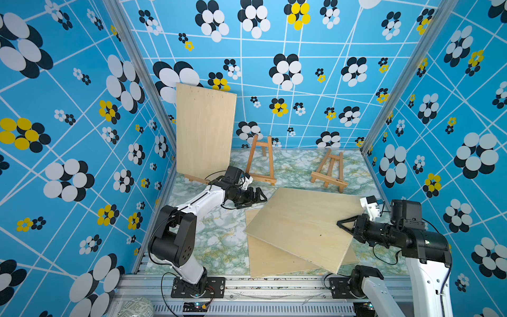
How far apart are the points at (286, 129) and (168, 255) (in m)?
0.916
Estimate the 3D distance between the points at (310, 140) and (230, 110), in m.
0.602
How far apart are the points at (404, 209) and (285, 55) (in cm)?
74.3
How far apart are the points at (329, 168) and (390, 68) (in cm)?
55.3
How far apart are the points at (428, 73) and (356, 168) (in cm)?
53.0
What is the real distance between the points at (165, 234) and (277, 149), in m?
0.899
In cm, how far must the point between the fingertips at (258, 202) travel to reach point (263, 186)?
18.4
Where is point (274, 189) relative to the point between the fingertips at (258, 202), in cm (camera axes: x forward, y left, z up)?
16.3, -8.2, 4.1
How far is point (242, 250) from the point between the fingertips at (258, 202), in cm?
21.8
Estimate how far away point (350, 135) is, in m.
1.188
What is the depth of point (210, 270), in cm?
79.7
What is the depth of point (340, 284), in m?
0.752
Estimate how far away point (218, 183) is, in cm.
67.4
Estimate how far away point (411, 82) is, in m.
0.889
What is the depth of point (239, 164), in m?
1.157
